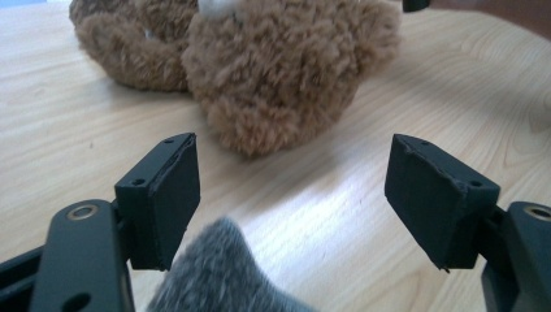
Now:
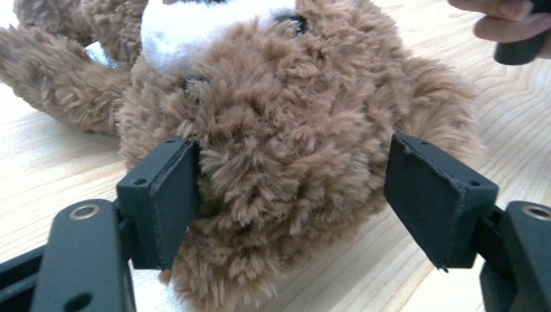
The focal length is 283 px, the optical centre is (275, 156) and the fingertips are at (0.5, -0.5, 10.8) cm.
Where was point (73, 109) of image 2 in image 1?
[140, 69]
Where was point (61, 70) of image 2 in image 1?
[133, 41]
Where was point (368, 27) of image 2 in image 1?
out of view
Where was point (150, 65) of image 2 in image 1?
[207, 14]
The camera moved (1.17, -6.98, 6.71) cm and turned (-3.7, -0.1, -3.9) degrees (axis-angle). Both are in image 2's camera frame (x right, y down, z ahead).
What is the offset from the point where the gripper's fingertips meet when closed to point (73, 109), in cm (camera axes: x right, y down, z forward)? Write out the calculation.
Same point in image 1: (140, 69)
Lens distortion: small
Without the rotation = (140, 69) rotated by (3.7, 0.1, 3.9) degrees = (144, 39)
Shift in x = 144 - 73 = 71 px
Pixels from centre = 144 - 275 = -131 px
Depth = (focal length * move right - pixels from centre * move ahead) / shift = (283 * 1.17 - (-131) * 6.71) / 71 = (331.11 - (-879.01)) / 71 = 1210.12 / 71 = 17.0 cm
Right of the camera: about -12.3 cm
Down from the camera: about -2.8 cm
From the fingertips = (right, down, depth) - fingertips = (-12.3, -2.8, 17.0) - (0.5, -0.5, 10.8) = (-12.8, -2.3, 6.2) cm
Is that point where the fingertips would close? no
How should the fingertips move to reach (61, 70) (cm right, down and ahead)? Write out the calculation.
Same point in image 1: (133, 41)
Lens distortion: small
Without the rotation = (133, 41) rotated by (3.7, 0.1, 3.9) degrees = (138, 9)
Shift in x = 138 - 61 = 77 px
Pixels from centre = 138 - 275 = -137 px
Depth = (focal length * move right - pixels from centre * move ahead) / shift = (283 * 1.17 - (-137) * 6.71) / 77 = (331.11 - (-919.27)) / 77 = 1250.38 / 77 = 16.2 cm
Right of the camera: about -12.4 cm
Down from the camera: about -5.0 cm
From the fingertips = (right, down, depth) - fingertips = (-12.4, -5.0, 16.2) - (0.5, -0.5, 10.8) = (-12.9, -4.5, 5.4) cm
Is that point where the fingertips would close? no
